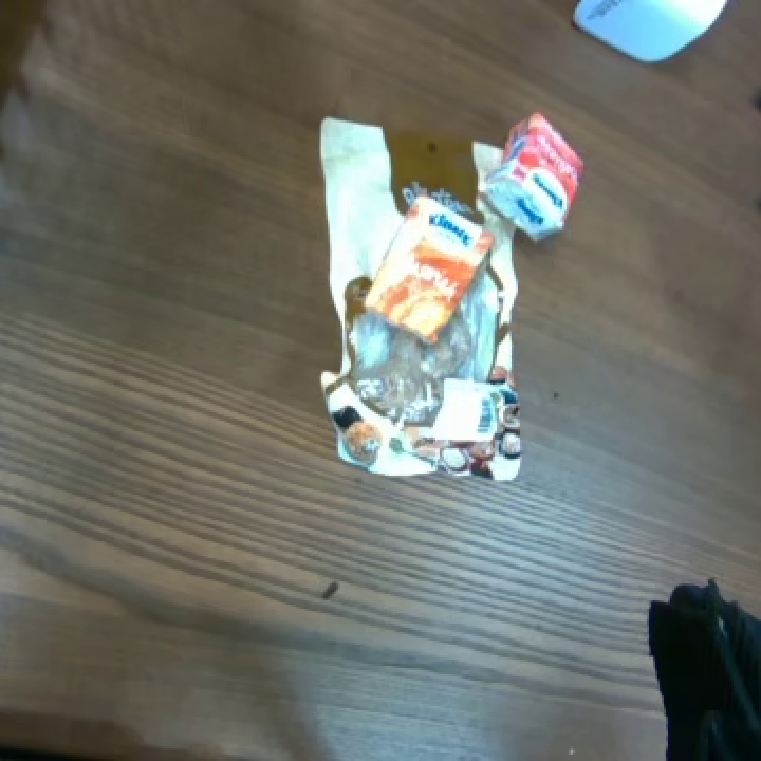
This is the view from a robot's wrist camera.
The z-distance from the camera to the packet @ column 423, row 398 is 43.4 centimeters.
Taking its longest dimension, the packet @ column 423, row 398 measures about 22.2 centimeters.
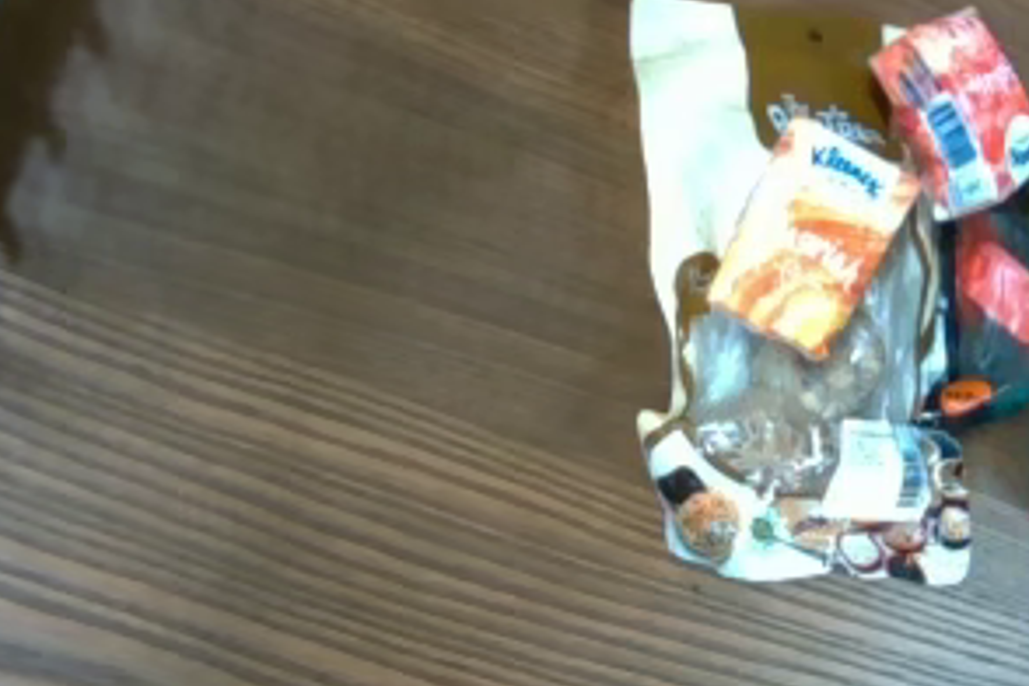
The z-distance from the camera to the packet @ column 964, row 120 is 43.1 centimeters.
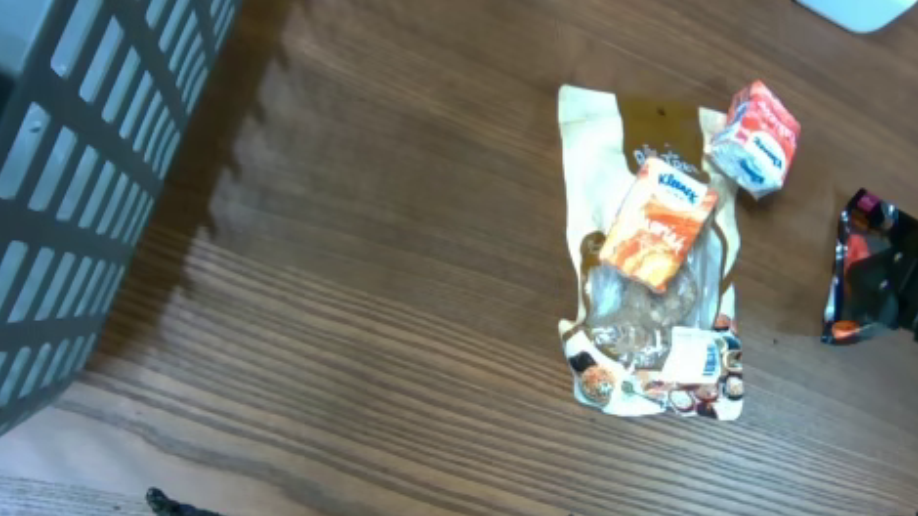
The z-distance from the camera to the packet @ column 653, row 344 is 43.4 centimeters.
